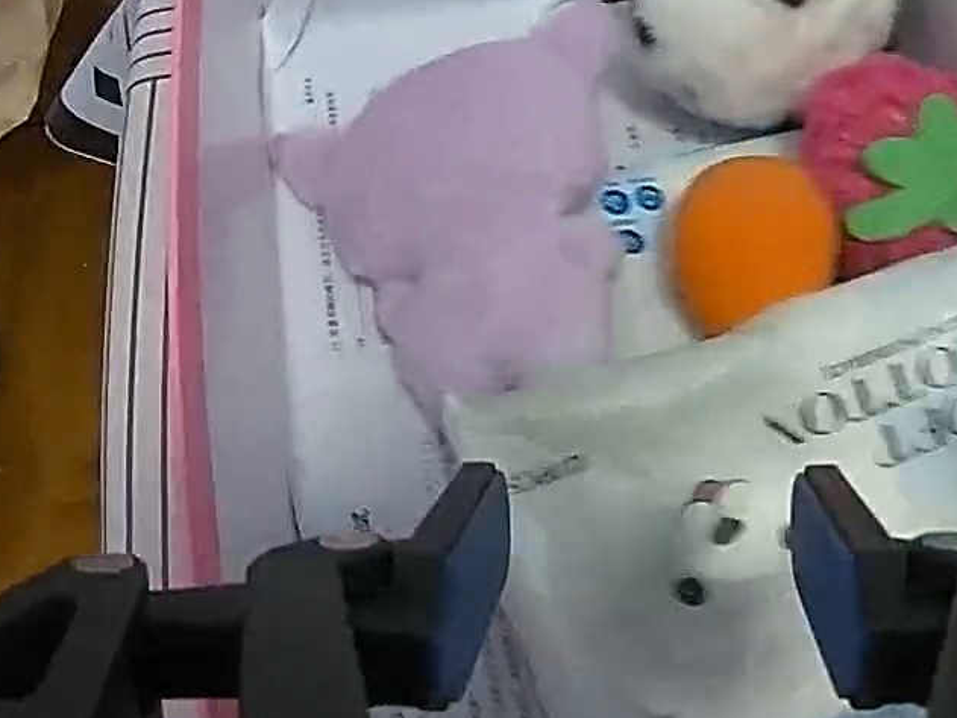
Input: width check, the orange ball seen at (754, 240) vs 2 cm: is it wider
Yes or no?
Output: yes
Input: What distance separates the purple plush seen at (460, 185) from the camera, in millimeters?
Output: 273 mm
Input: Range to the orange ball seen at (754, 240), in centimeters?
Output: 26.0 cm
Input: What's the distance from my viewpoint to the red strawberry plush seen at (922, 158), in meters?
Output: 0.273 m
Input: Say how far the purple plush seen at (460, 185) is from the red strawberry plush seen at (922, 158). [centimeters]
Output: 11.3 cm
